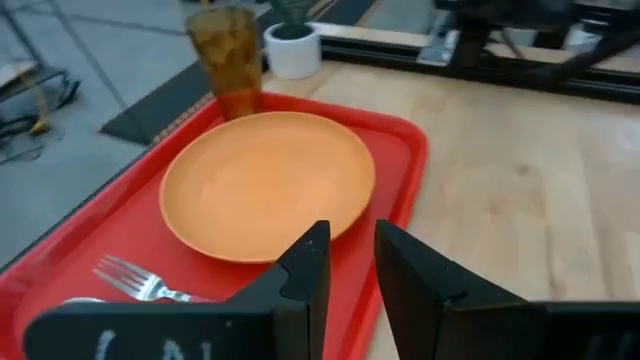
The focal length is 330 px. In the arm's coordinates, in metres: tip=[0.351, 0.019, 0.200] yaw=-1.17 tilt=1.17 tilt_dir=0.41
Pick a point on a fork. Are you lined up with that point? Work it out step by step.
Fork: at (136, 281)
Going straight down, the gripper lands: below the image
Gap right in the image ~ -0.203 m
Gap up in the image ~ 0.102 m
Image right, in the arm's axes = (cos(yaw), sin(yaw)) = (cos(-1.17), sin(-1.17)) = (0.390, -0.921)
Image up, in the arm's axes = (-sin(yaw), cos(yaw)) = (0.921, 0.390)
Move = gap right * image right + gap up * image up = -0.203 * (0.390, -0.921) + 0.102 * (0.921, 0.390) = (0.015, 0.227) m
Goal = tip + move = (0.351, 0.019) + (0.015, 0.227) = (0.366, 0.246) m
Length of the move = sqrt(0.015**2 + 0.227**2) = 0.227 m
Lined up (within 0.02 m)? 0.227 >= 0.02, so no
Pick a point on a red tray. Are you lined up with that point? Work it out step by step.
Red tray: at (116, 226)
Going straight down, the gripper lands: below the image
Gap right in the image ~ -0.263 m
Gap up in the image ~ 0.179 m
Image right, in the arm's axes = (cos(yaw), sin(yaw)) = (cos(-1.17), sin(-1.17)) = (0.390, -0.921)
Image up, in the arm's axes = (-sin(yaw), cos(yaw)) = (0.921, 0.390)
Move = gap right * image right + gap up * image up = -0.263 * (0.390, -0.921) + 0.179 * (0.921, 0.390) = (0.062, 0.312) m
Goal = tip + move = (0.351, 0.019) + (0.062, 0.312) = (0.413, 0.331) m
Length of the move = sqrt(0.062**2 + 0.312**2) = 0.318 m
Lined up (within 0.02 m)? 0.318 >= 0.02, so no
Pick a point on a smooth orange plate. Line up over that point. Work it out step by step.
Smooth orange plate: at (274, 173)
Going straight down, the gripper lands: below the image
Gap right in the image ~ -0.079 m
Gap up in the image ~ 0.258 m
Image right, in the arm's axes = (cos(yaw), sin(yaw)) = (cos(-1.17), sin(-1.17)) = (0.390, -0.921)
Image up, in the arm's axes = (-sin(yaw), cos(yaw)) = (0.921, 0.390)
Move = gap right * image right + gap up * image up = -0.079 * (0.390, -0.921) + 0.258 * (0.921, 0.390) = (0.207, 0.173) m
Goal = tip + move = (0.351, 0.019) + (0.207, 0.173) = (0.558, 0.192) m
Length of the move = sqrt(0.207**2 + 0.173**2) = 0.270 m
Lined up before moving (within 0.02 m)? 0.270 >= 0.02, so no
